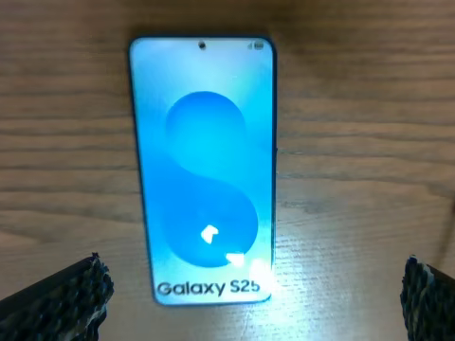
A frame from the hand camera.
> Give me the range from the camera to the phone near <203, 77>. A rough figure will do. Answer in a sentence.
The z-distance from the camera to the phone near <203, 77> is 16 centimeters.
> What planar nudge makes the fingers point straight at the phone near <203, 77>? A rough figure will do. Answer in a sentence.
In the plane at right angles to the fingers, the tool must move to align with the phone near <203, 77> by 3 centimeters to the left and 5 centimeters up.
